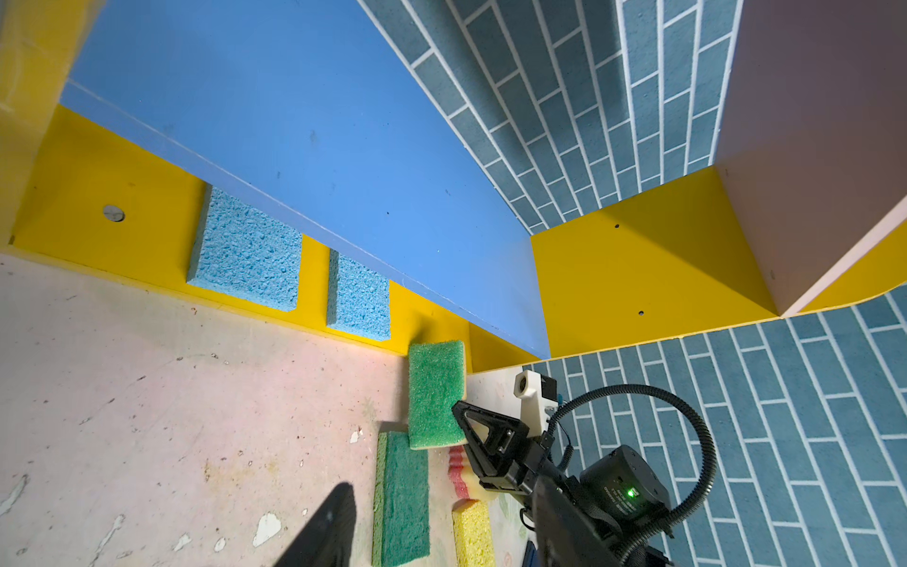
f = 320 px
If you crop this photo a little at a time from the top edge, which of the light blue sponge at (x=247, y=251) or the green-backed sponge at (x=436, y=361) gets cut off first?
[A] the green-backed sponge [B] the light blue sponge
B

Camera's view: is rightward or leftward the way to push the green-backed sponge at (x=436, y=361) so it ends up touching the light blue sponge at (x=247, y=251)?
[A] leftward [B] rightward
A

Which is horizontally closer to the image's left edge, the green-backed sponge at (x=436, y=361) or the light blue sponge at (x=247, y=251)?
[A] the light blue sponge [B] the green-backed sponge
A

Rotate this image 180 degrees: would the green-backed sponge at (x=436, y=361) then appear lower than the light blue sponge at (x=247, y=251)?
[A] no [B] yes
A

